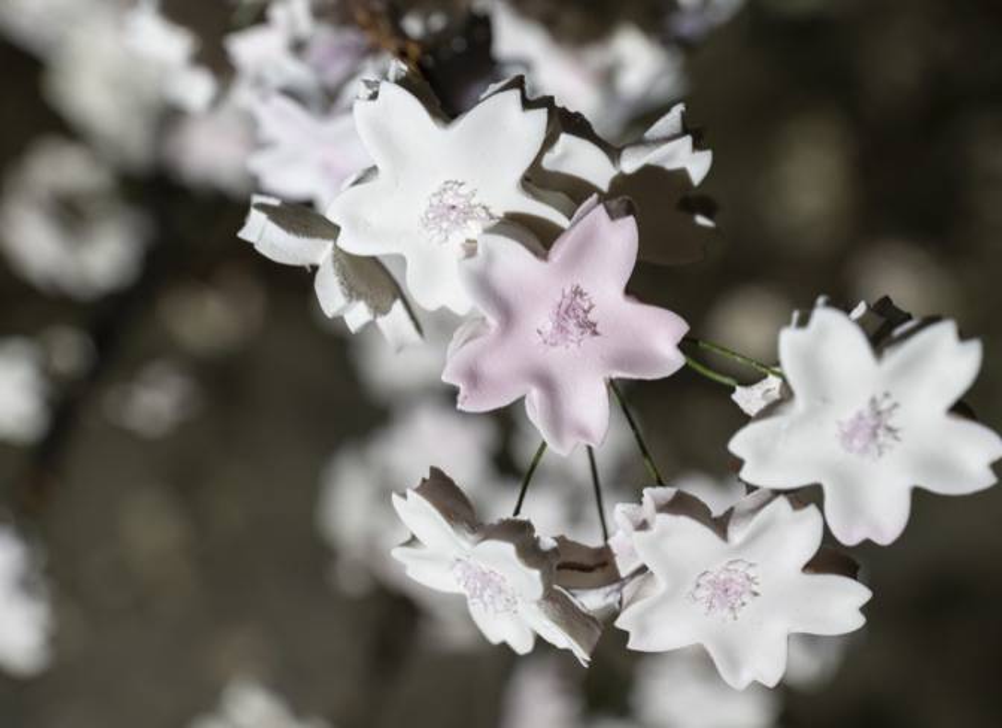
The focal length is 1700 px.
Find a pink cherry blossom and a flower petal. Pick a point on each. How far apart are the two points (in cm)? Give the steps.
Pink cherry blossom: at (559, 327), depth ≈ 23.6 cm
Flower petal: at (932, 366), depth ≈ 22.6 cm
Difference across the image ≈ 5.0 cm
Depth difference = 23.6 - 22.6 = 1.0 cm
Total distance = √(difference across the image² + depth difference²) = √(5.0² + 1.0²) = 5.1 cm
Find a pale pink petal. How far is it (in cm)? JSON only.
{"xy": [489, 372], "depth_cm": 23.6}
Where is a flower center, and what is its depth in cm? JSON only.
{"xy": [454, 214], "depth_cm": 24.1}
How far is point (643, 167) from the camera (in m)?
0.252
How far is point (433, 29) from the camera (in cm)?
30.2
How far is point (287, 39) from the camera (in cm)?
30.7
